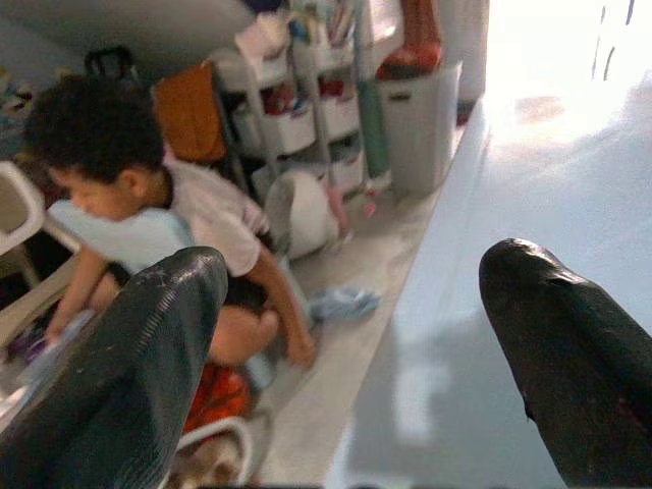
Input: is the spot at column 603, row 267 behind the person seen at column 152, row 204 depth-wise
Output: no
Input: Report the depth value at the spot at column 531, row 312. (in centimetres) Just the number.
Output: 7.8
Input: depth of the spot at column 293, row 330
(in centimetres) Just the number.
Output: 100.6
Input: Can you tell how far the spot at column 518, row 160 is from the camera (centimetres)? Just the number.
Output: 43.4
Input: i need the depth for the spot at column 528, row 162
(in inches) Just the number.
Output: 16.7
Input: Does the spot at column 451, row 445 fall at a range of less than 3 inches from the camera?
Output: no
